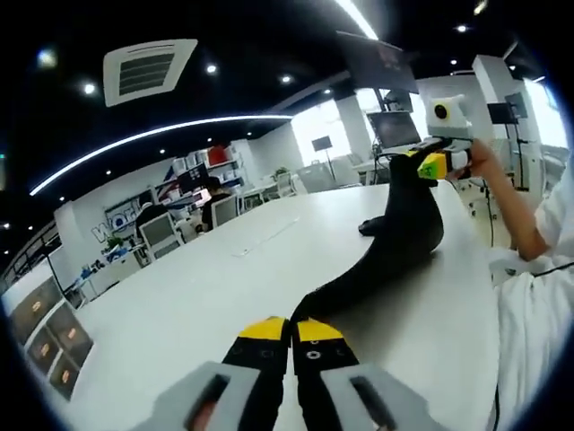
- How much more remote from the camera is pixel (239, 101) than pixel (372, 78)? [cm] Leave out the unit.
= 280.6
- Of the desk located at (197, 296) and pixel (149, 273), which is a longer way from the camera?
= pixel (149, 273)
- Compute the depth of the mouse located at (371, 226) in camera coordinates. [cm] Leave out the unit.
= 39.0
